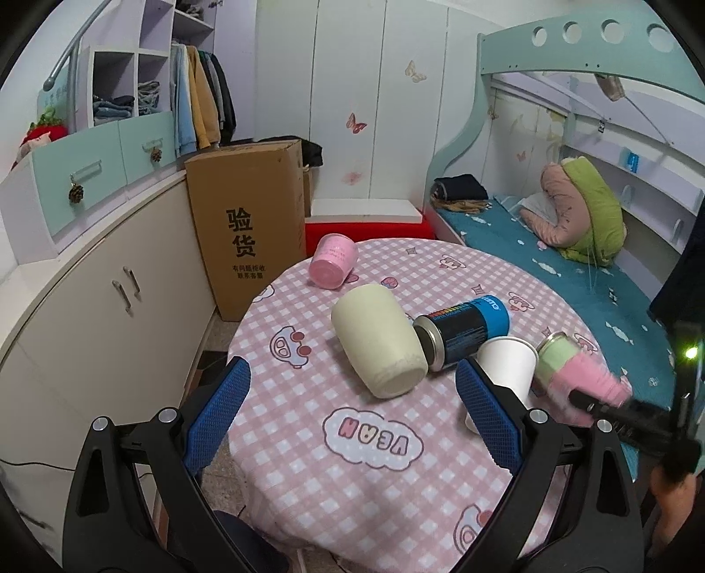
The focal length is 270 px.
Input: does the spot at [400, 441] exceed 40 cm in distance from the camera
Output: No
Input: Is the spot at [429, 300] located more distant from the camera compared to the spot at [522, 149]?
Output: No
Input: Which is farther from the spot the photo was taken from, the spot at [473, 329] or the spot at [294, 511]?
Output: The spot at [473, 329]
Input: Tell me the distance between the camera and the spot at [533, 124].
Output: Roughly 134.9 cm
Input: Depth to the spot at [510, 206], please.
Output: Roughly 155.1 cm
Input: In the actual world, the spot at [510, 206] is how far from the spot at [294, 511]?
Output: Roughly 191.7 cm
